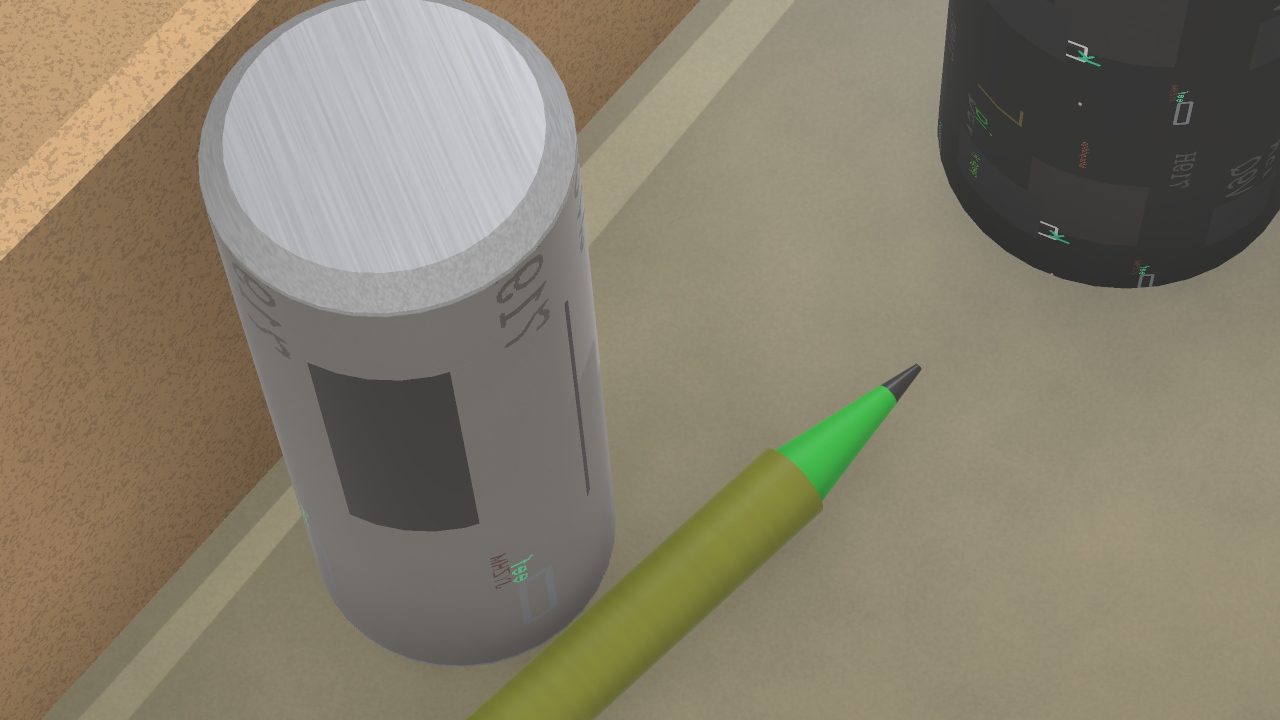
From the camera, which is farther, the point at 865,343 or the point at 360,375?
the point at 865,343

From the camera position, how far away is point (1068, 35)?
0.493 meters

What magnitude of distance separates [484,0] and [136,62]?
8.4cm

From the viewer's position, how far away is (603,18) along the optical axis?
1.846ft

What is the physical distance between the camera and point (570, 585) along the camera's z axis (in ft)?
1.703

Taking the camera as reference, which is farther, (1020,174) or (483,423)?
(1020,174)

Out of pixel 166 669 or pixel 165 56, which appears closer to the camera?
pixel 165 56

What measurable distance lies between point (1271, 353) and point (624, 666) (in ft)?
0.438

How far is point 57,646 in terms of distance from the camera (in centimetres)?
52.0

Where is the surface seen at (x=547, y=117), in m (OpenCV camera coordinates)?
(-0.013, -0.034, 0.427)

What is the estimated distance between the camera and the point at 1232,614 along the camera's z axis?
20.95 inches

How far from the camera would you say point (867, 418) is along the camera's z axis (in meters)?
0.541

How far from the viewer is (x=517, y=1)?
0.528 m

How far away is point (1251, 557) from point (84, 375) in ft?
0.672

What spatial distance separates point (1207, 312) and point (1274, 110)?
5.6 centimetres

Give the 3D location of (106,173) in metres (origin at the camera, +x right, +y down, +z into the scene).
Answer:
(-0.077, -0.027, 0.446)

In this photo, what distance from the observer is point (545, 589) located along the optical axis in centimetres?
51.2

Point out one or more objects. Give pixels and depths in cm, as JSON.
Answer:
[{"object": "can", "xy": [421, 317], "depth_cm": 41.9}]
